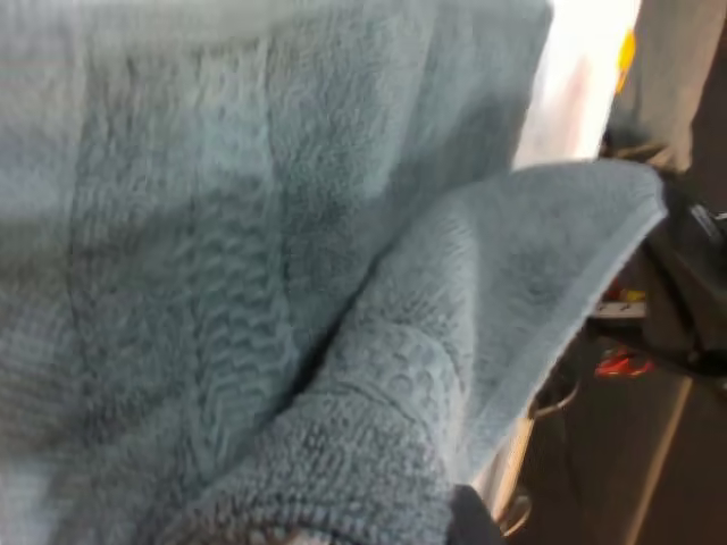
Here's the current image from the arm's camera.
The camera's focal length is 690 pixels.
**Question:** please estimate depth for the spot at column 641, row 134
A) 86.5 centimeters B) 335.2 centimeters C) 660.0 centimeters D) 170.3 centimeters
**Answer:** A

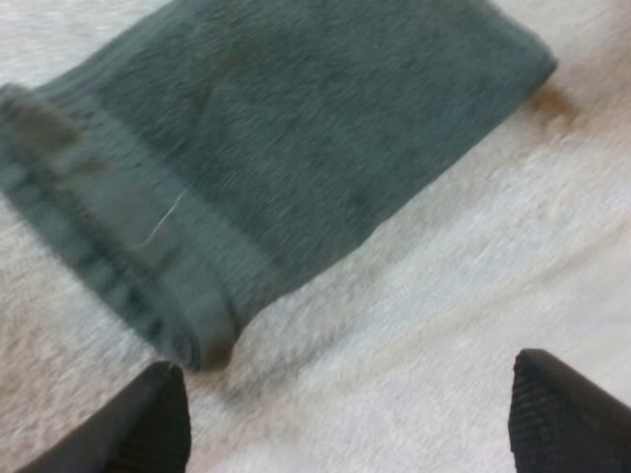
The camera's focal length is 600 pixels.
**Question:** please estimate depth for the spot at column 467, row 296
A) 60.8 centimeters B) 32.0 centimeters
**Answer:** B

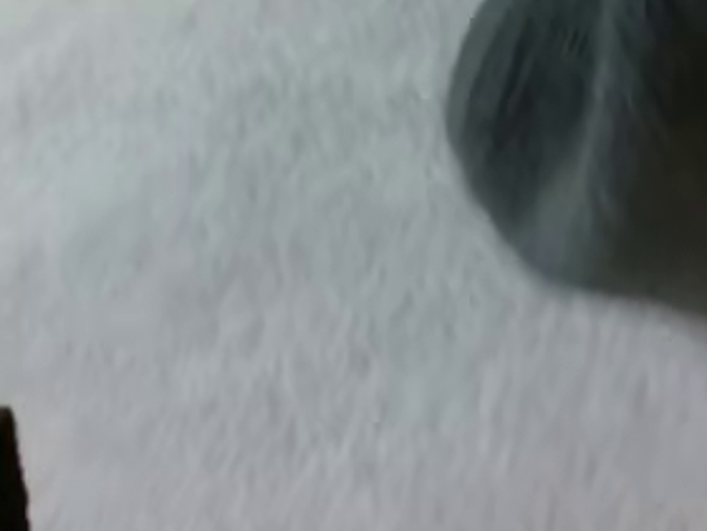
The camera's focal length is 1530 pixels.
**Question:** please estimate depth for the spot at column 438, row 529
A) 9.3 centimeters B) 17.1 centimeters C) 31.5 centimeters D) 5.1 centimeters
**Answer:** C

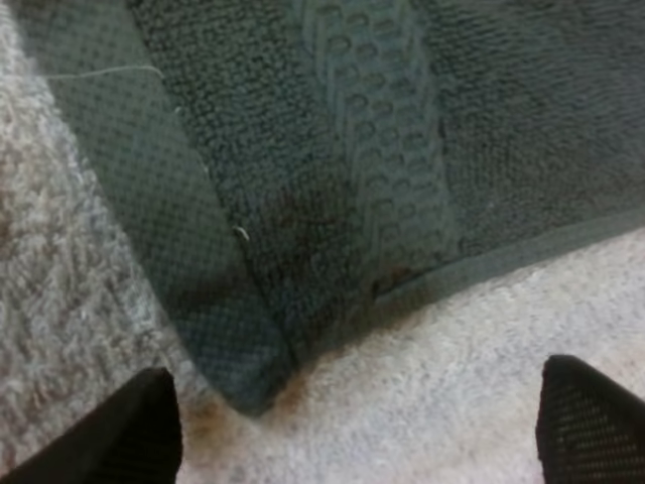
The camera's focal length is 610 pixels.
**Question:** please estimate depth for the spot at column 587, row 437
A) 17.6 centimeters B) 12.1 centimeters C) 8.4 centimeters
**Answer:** C

